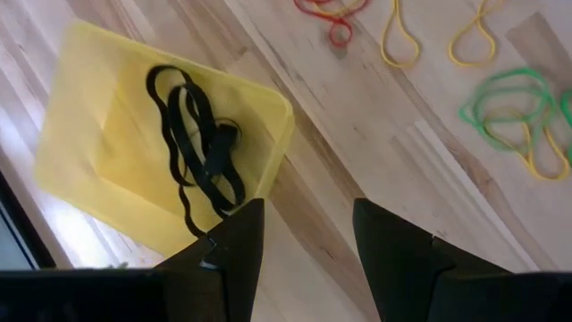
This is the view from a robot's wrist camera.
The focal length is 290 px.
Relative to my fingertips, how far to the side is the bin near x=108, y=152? 24.1 cm left.
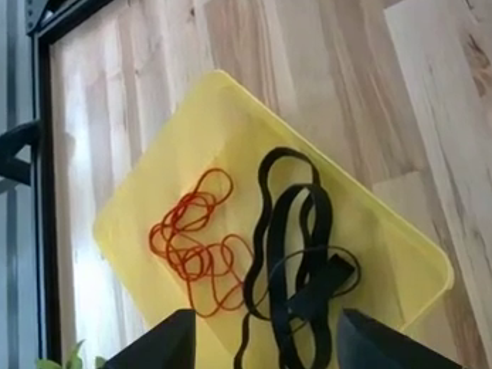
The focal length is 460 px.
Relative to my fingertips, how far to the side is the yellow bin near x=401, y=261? 11.3 cm right.
